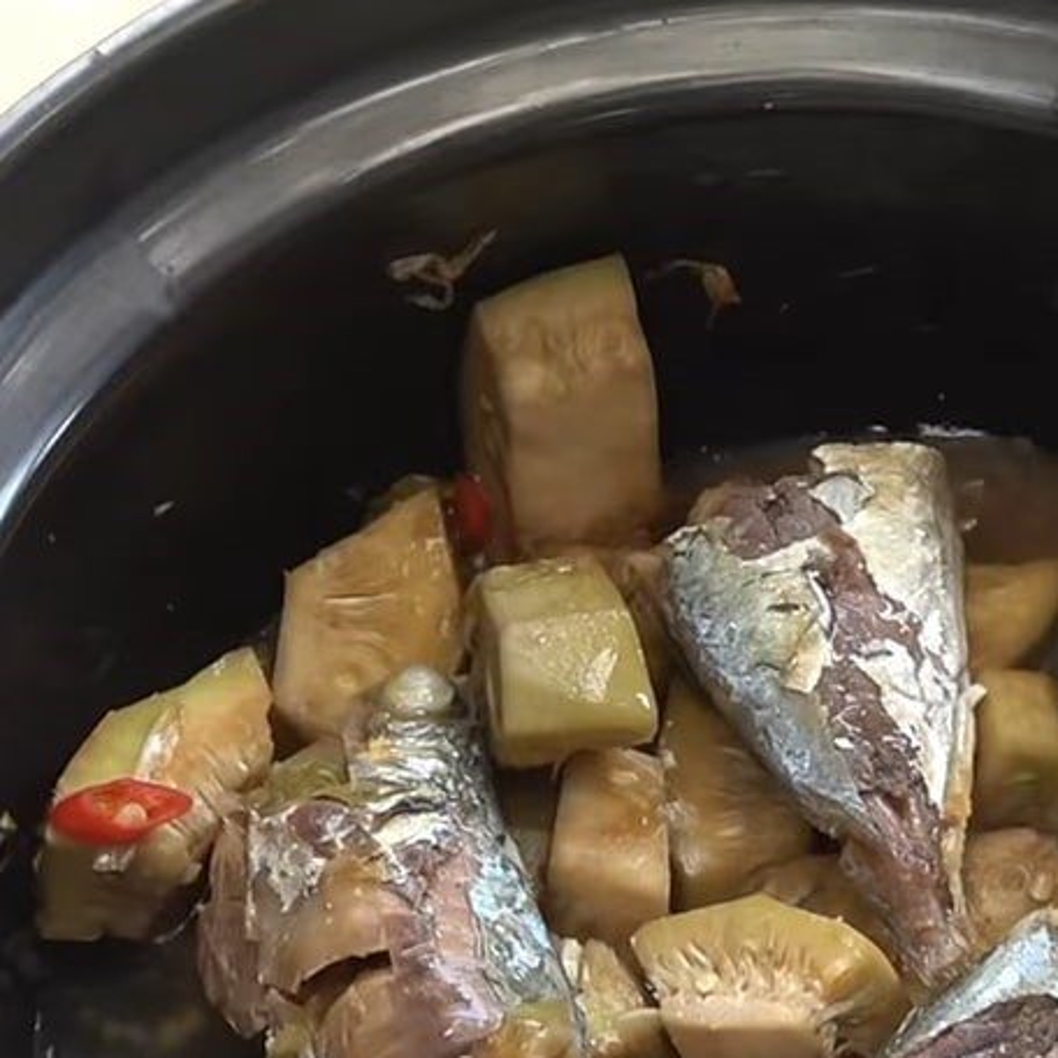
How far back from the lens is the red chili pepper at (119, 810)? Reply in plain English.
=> Estimated at 467 millimeters.
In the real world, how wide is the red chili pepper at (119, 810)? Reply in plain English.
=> Around 8 millimeters, I'd say.
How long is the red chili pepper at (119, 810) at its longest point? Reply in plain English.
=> Around 18 millimeters, longest side.
